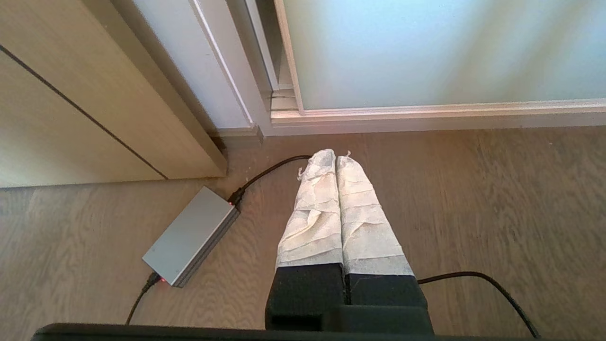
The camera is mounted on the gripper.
Prompt: i wonder if the grey box at [180, 250] is wider than 60 millimetres
Response: yes

Prompt: how long is the grey box at [180, 250] actually, not in the image
Response: around 204 millimetres

Prompt: What's the distance to the grey box at [180, 250] from the camera position?
Response: around 667 millimetres

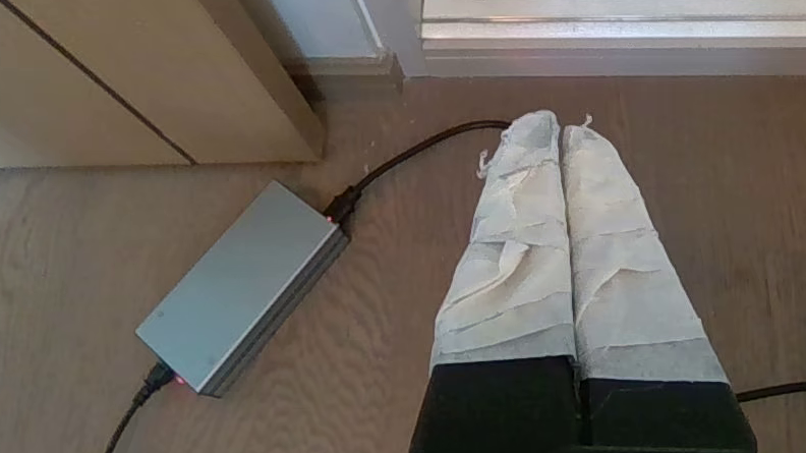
Prompt: What's the distance to the grey box at [207, 331] from the camera position?
Response: around 659 millimetres

